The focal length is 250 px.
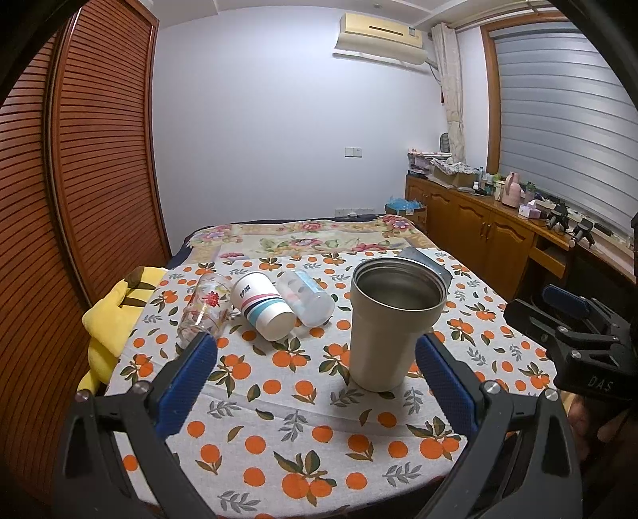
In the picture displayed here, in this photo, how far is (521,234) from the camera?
41.73 inches

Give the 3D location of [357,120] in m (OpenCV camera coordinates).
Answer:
(0.374, -1.351, 1.994)

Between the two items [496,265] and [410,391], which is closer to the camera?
[410,391]

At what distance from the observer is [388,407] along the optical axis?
0.750 ft

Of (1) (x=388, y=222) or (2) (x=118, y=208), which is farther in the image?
(1) (x=388, y=222)

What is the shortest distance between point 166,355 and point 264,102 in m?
2.17

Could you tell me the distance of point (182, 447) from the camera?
168 millimetres

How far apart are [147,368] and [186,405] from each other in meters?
0.26

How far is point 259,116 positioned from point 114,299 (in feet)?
6.38

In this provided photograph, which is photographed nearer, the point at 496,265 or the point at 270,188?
the point at 496,265

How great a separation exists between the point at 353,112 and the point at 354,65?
514 mm

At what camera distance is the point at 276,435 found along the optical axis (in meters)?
0.20

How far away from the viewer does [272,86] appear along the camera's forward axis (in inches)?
67.40

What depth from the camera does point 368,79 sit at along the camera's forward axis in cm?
180.3

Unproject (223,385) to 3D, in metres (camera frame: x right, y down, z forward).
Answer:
(-0.111, 0.141, 0.248)

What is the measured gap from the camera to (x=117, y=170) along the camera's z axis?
70.1 centimetres

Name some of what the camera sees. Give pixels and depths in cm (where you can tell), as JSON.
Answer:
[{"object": "white cloth", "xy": [302, 403], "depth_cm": 23.5}, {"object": "flowered bedspread", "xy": [319, 239], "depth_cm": 131.4}, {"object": "pink jug", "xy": [512, 189], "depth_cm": 121.8}, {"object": "wooden cabinet", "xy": [478, 227], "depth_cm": 143.7}, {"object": "slatted wooden wardrobe", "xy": [99, 159]}, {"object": "air conditioner", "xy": [379, 36]}]

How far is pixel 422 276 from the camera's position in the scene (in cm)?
23.6
